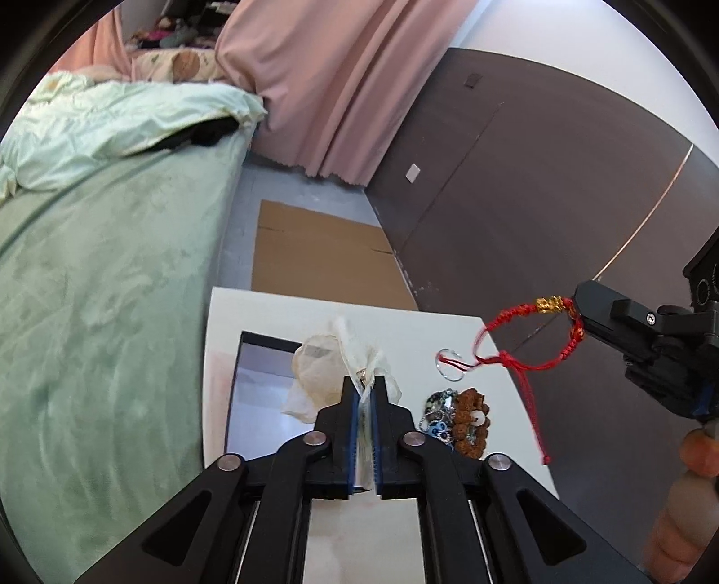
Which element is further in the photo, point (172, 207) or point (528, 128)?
point (528, 128)

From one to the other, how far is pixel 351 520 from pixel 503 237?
0.893 metres

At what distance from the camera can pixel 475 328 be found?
448 millimetres

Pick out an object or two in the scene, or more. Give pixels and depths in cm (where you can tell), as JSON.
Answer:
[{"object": "box", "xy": [256, 382], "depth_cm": 23.3}, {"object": "sheer pouch", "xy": [328, 369], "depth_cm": 12.8}, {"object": "white table", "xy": [477, 333]}, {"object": "red bracelet", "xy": [530, 342]}, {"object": "green bed", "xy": [104, 287]}]

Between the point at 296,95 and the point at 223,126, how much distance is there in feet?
2.840

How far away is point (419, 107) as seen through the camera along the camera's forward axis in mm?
1244

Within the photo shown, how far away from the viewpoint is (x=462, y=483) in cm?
6.2

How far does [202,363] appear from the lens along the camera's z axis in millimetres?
237

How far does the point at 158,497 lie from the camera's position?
0.429 feet

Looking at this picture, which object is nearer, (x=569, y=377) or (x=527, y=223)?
(x=569, y=377)

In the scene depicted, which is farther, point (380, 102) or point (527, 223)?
point (380, 102)

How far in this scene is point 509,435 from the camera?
0.326m

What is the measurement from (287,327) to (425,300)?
0.920 meters

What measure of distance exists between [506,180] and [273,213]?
38.81 inches

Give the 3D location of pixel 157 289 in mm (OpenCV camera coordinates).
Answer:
(-221, -25, 240)

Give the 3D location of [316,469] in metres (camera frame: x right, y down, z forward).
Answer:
(-0.013, 0.044, 0.069)

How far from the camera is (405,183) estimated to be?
4.364ft

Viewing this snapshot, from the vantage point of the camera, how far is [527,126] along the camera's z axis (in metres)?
0.684
